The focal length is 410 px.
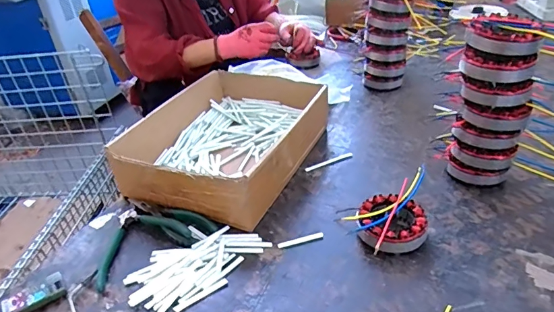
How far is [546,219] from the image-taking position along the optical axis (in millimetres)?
533

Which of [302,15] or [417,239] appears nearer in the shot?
[417,239]

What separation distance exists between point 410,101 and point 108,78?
0.867 meters

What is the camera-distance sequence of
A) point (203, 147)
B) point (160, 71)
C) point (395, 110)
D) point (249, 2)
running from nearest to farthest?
point (203, 147) < point (395, 110) < point (160, 71) < point (249, 2)

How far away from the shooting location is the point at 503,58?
513 millimetres

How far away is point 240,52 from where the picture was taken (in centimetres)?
97.9

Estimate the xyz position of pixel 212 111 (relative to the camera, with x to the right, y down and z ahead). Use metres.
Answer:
(-0.124, -0.086, 0.784)

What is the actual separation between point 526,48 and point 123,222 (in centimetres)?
57.3

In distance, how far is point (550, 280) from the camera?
453 mm

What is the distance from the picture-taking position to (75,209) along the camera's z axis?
0.983 meters

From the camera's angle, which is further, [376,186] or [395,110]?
[395,110]

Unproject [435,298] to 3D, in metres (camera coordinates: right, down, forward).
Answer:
(0.172, 0.154, 0.442)

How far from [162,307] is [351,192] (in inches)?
11.97

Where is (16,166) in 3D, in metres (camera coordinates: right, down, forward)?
(-0.902, 0.036, 1.413)

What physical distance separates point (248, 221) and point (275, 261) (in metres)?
0.069

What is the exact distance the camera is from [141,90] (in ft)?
3.913

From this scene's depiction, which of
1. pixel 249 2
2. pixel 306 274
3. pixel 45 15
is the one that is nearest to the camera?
pixel 306 274

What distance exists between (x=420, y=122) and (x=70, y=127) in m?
1.047

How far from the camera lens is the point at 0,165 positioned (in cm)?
143.2

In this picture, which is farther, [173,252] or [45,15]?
[45,15]

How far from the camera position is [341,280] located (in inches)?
18.71

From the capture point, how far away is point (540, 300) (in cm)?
43.4

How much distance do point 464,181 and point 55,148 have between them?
125.3 cm
